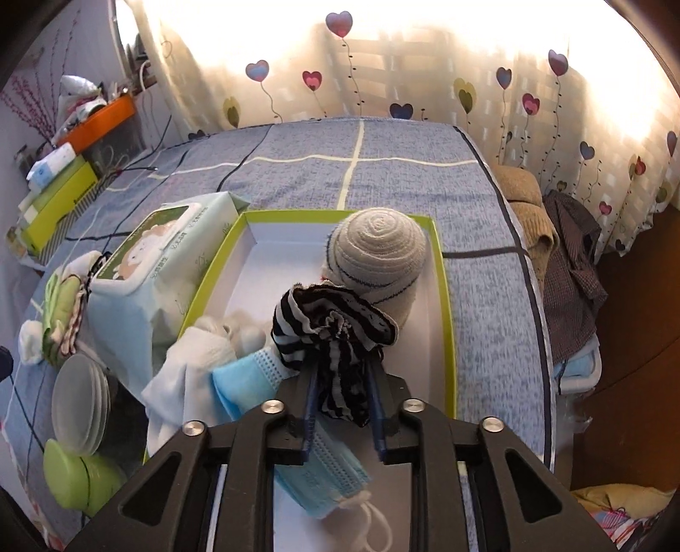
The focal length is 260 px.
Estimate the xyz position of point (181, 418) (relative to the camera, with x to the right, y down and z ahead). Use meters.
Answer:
(-0.068, 0.056, 0.088)

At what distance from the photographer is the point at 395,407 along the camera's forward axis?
7.8 cm

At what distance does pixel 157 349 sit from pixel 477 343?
193 mm

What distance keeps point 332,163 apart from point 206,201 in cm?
17.8

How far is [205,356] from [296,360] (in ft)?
0.148

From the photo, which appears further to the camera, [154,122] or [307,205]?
[154,122]

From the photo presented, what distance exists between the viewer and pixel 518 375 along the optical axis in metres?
0.127

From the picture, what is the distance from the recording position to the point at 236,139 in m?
0.395

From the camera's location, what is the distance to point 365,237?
0.105 m

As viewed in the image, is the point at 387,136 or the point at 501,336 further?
the point at 387,136

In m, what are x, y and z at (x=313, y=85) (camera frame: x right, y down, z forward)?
(-0.051, -0.412, 0.409)

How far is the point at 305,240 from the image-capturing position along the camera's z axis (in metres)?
0.207

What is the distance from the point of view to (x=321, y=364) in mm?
104

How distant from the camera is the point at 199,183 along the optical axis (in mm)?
315

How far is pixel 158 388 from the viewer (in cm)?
9.4

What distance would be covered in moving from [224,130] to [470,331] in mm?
561

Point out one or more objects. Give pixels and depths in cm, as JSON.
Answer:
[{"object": "green-rimmed tray", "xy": [444, 298], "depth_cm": 14.1}]

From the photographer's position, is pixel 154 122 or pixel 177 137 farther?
pixel 154 122
